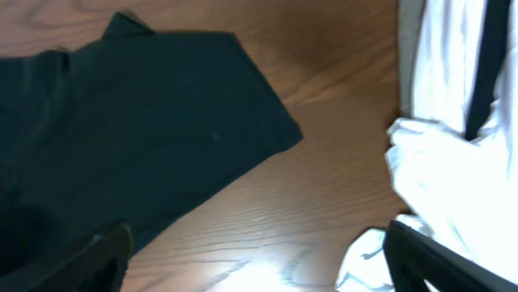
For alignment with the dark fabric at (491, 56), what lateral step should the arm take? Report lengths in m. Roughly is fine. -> right: 0.26
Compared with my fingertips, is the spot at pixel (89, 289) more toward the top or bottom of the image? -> bottom
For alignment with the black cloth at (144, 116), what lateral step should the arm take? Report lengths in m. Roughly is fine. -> left: 0.16
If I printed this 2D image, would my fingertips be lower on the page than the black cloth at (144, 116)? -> yes
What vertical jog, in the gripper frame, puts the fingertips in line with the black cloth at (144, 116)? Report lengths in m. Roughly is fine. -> down: 0.05
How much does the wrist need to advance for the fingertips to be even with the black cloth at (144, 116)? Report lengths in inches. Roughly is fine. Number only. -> 11
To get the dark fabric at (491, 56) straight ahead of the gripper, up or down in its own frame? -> up
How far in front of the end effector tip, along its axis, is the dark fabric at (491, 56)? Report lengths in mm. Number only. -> 235
